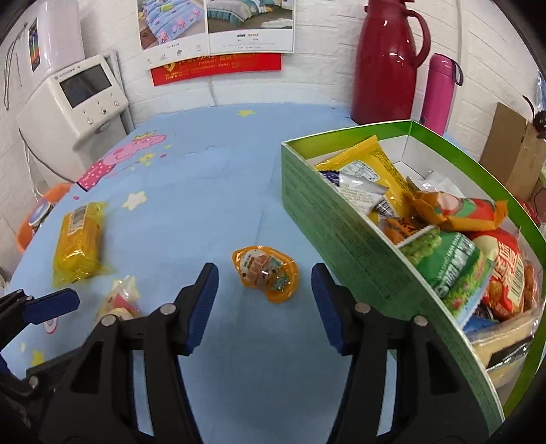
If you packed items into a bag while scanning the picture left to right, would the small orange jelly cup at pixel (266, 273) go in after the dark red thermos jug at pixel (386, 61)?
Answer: No
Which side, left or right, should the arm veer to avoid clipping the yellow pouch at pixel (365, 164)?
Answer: Left
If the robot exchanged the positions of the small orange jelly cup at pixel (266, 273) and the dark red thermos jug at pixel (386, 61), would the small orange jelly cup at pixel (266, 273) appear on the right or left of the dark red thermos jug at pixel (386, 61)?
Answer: Right
